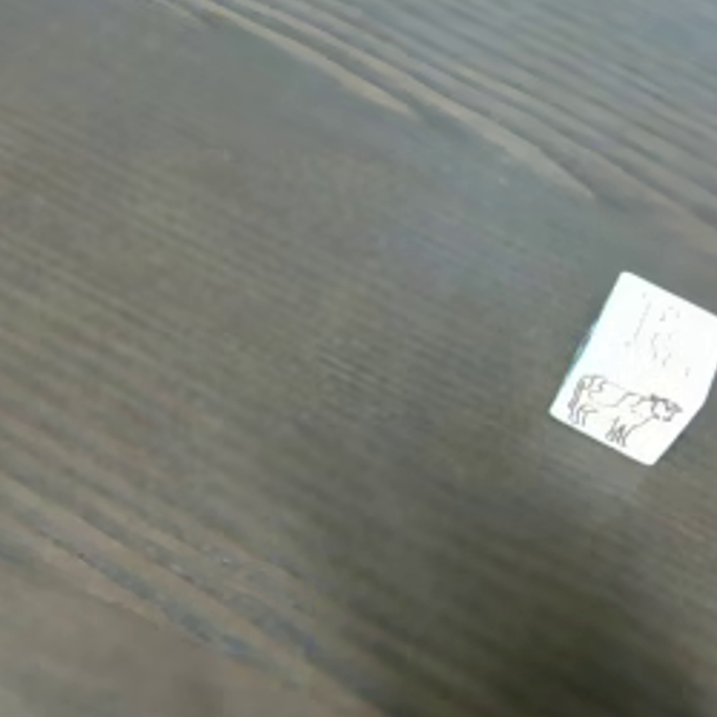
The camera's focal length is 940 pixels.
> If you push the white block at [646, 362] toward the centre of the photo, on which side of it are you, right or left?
right
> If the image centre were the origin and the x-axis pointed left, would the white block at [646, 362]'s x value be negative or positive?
negative
